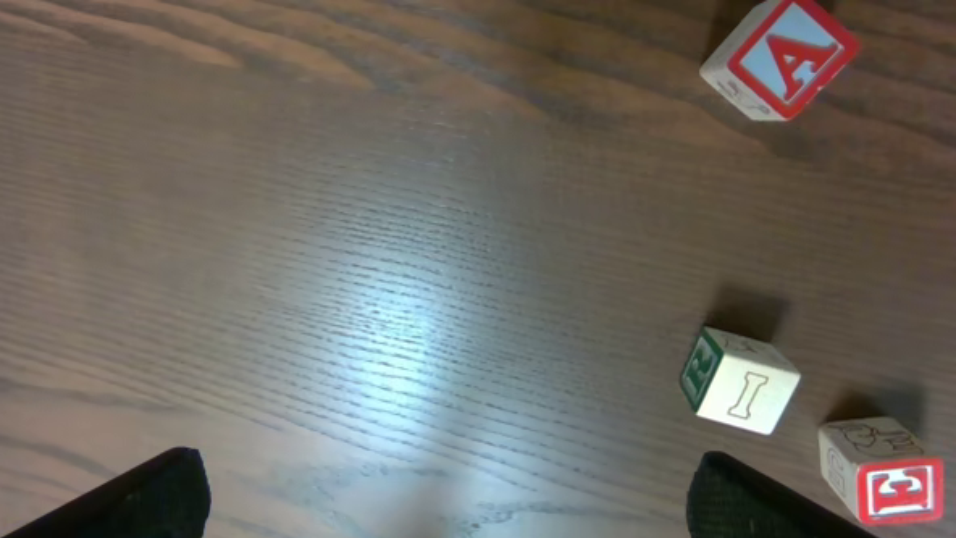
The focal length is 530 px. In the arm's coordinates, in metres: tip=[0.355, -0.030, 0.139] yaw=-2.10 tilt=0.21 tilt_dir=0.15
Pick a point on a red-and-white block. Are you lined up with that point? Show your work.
Red-and-white block: pixel (788, 47)
Spot straight below the gripper: (484, 270)
Offset right in the image ≈ 0.098 m
Offset up in the image ≈ 0.088 m
Image right, in the arm's axes = (cos(yaw), sin(yaw)) = (cos(-2.10), sin(-2.10)) = (-0.505, -0.863)
Image up, in the arm's axes = (-sin(yaw), cos(yaw)) = (0.863, -0.505)
Move = offset right × image right + offset up × image up = 0.098 × (-0.505, -0.863) + 0.088 × (0.863, -0.505) = (0.026, -0.129) m
New position = tip + move = (0.355, -0.030) + (0.026, -0.129) = (0.381, -0.159) m
Distance to move = √(0.026² + (-0.129)²) = 0.132 m
Lined up (within 0.02 m)? 0.132 ≥ 0.02, so no
